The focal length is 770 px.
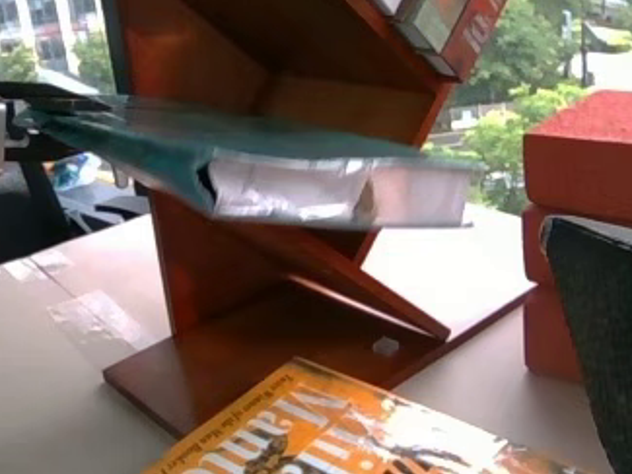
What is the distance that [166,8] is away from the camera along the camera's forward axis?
0.47 meters

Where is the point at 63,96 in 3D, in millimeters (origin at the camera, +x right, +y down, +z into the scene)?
(-143, -79, 415)

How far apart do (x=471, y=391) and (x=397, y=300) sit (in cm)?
6.8

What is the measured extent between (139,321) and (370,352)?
0.19 meters

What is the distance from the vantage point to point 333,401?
0.42 meters

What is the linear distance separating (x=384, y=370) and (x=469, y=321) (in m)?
0.09

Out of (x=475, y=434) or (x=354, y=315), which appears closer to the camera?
(x=475, y=434)

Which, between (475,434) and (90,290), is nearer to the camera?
(475,434)

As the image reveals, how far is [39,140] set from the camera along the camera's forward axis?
1.321 ft

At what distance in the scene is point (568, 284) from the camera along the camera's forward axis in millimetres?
105

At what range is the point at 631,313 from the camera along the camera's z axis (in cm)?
9.0

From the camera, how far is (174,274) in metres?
0.54

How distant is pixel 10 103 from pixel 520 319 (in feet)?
1.22

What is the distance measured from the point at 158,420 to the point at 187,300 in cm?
11.7

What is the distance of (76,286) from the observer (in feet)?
2.22

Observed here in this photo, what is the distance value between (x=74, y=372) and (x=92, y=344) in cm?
4.1

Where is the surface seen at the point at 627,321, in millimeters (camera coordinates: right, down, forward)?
(33, 9, 90)

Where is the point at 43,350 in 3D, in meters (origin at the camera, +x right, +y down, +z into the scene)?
(-0.201, 0.085, 0.556)

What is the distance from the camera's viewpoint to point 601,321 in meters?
0.10

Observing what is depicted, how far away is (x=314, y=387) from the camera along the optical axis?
43.1cm
